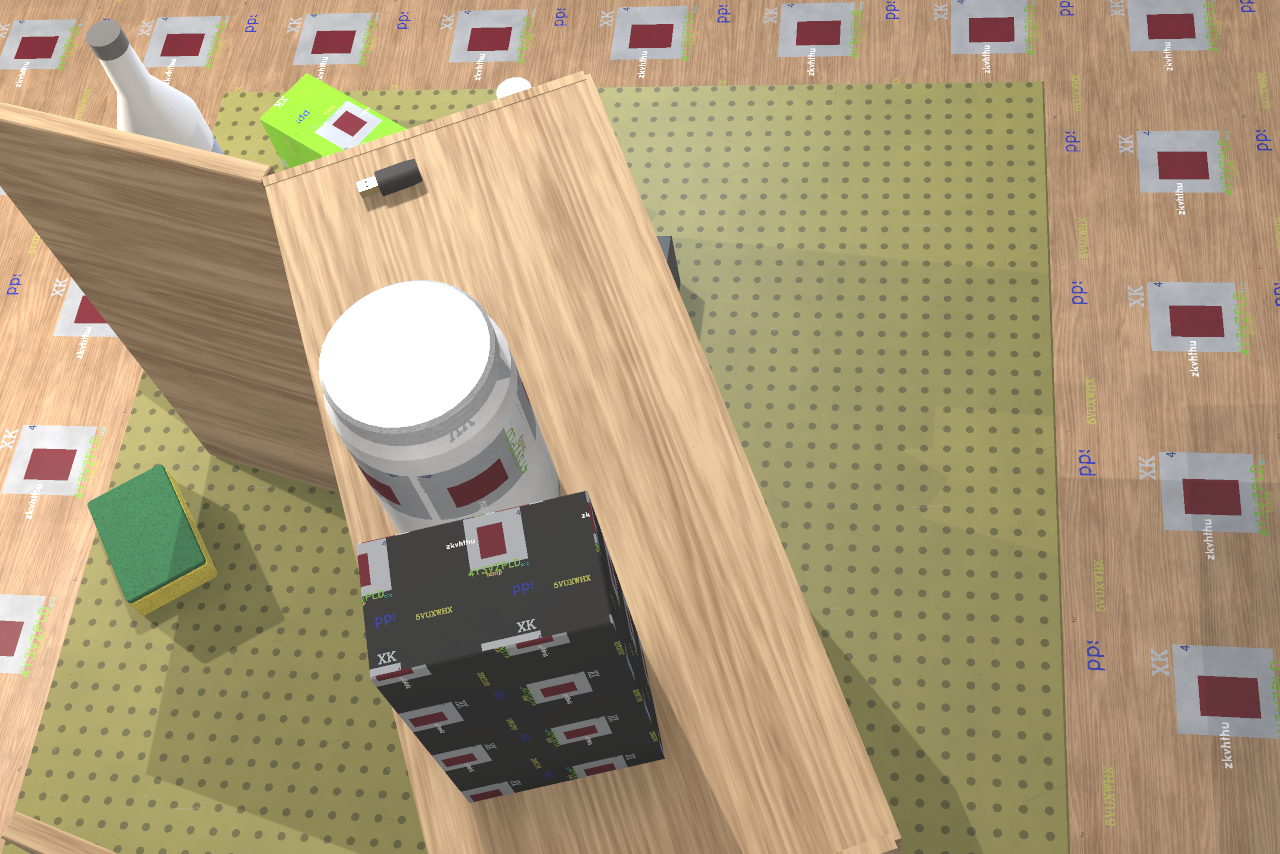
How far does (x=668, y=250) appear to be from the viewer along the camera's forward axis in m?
1.396

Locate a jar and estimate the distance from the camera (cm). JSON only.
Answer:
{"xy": [433, 406], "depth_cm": 67.3}

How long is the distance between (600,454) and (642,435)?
2.5 cm

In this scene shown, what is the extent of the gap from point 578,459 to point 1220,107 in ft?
6.114

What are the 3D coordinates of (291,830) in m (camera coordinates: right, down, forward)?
(-0.281, 0.325, 1.256)

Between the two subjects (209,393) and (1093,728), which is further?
(1093,728)

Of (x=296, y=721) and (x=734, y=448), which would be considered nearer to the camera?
(x=734, y=448)

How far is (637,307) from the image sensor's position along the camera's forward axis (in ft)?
2.854

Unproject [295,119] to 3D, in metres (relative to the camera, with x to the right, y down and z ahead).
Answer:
(-0.339, -0.303, 1.533)

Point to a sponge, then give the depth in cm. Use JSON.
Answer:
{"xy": [151, 540], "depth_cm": 136.6}

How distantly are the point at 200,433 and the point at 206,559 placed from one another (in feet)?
0.385

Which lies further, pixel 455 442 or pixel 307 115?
pixel 307 115

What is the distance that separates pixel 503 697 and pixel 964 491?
0.766 meters

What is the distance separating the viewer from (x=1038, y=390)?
1362mm

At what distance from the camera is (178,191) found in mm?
1002

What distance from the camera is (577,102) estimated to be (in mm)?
949

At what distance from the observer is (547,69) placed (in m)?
2.588

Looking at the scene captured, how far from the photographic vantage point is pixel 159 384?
1.326 metres

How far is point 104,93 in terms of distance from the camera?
2.695 metres
